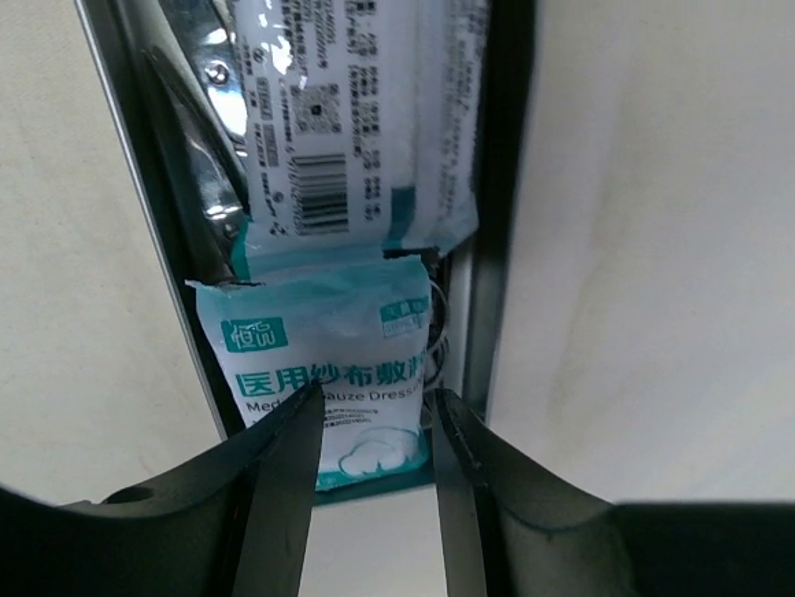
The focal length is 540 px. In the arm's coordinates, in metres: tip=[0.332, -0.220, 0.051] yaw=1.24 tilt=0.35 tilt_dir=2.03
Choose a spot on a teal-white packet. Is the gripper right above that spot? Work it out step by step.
Teal-white packet: at (348, 325)
Spot straight below the gripper: (372, 385)
Offset right in the picture ≈ -0.006 m
Offset up in the picture ≈ 0.022 m
Picture right, in the arm's axes = (cos(yaw), sin(yaw)) = (cos(1.24), sin(1.24)) = (0.325, 0.946)
Picture up, in the arm's axes = (-sin(yaw), cos(yaw)) = (-0.946, 0.325)
Move = offset right · picture right + offset up · picture up = -0.006 · (0.325, 0.946) + 0.022 · (-0.946, 0.325) = (-0.023, 0.001) m
Target = tip + move = (0.332, -0.220) + (-0.023, 0.001) = (0.309, -0.219) m
Length of the move = √((-0.023)² + 0.001²) = 0.023 m
Lined up (within 0.02 m)? 0.023 ≥ 0.02, so no
